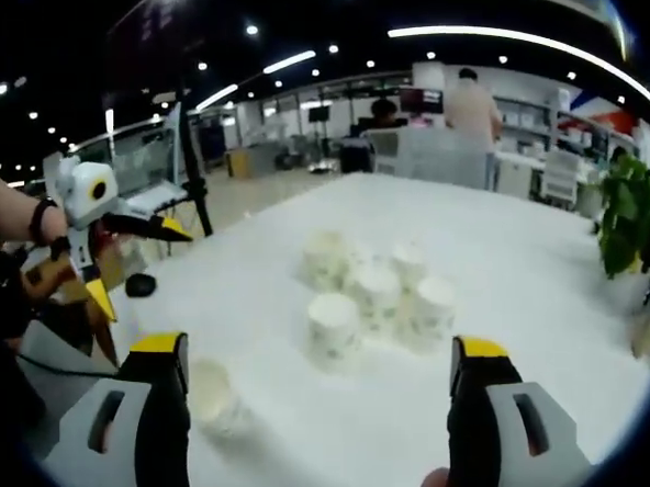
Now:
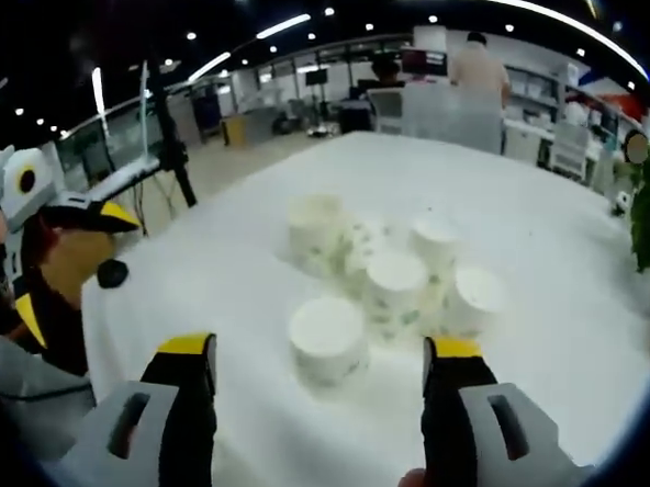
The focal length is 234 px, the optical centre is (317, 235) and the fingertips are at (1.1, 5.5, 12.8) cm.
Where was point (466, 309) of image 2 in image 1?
[430, 311]
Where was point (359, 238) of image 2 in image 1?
[355, 263]
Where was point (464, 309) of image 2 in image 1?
[429, 312]
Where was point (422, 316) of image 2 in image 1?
[399, 321]
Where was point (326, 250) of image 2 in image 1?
[331, 271]
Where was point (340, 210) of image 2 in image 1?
[343, 241]
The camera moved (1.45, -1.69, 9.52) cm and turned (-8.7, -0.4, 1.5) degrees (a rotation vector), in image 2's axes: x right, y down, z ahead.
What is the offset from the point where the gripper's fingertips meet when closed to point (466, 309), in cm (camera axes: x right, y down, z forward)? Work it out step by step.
Match in image 1: (430, 311)
Lens distortion: too large to triangulate
Depth by eye ≈ 13.8 cm
Right of the camera ≈ 10.8 cm
Down from the camera ≈ 5.4 cm
From the fingertips = (right, down, depth) - fingertips = (10.8, 5.4, 13.8) - (1.1, 5.5, 12.8) = (9.7, -0.1, 1.0) cm
Is that point where the fingertips would close? no
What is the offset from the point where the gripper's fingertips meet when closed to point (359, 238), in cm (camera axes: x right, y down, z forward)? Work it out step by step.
Match in image 1: (355, 263)
Lens distortion: small
Corrected for the turn = (355, 263) rotated by (8.7, 0.4, -1.5) degrees = (357, 226)
Shift in y = 226 - 238 = -12 px
Pixels from centre = 226 - 235 = -9 px
Depth = (focal length · move down - pixels from centre · move ahead) / shift = (234 · (-1.69) - (-9) · 9.52) / (-12) = (-395.46 - (-85.68)) / (-12) = -309.78 / (-12) = 25.8 cm
Right of the camera ≈ 4.8 cm
Down from the camera ≈ 0.4 cm
From the fingertips = (right, down, depth) - fingertips = (4.8, 0.4, 25.8) - (1.1, 5.5, 12.8) = (3.7, -5.1, 13.0) cm
Is that point where the fingertips would close? no
